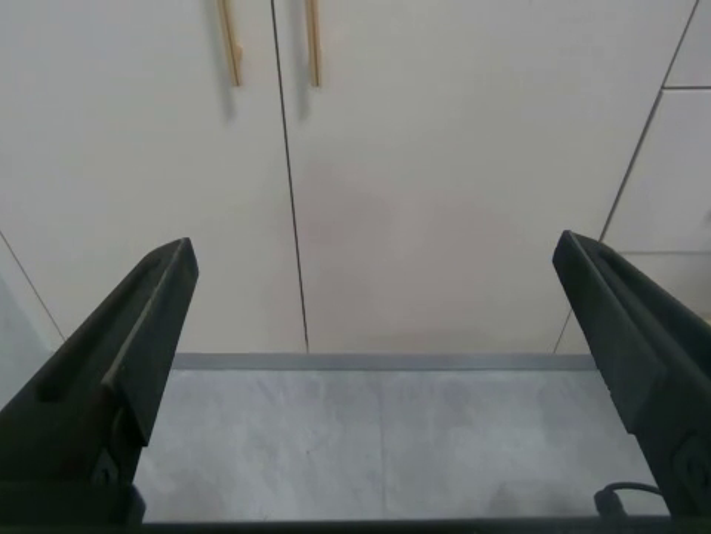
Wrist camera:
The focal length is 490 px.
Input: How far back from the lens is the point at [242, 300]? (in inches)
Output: 27.0 inches from the camera.
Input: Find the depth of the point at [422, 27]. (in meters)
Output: Estimated at 0.457 meters.
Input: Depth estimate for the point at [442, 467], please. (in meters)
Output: Looks like 0.727 meters.
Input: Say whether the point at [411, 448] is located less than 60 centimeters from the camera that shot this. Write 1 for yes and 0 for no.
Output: 0
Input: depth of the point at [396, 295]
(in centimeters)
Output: Estimated at 68.5 centimeters.
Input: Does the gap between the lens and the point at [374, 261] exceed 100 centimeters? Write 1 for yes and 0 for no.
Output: 0
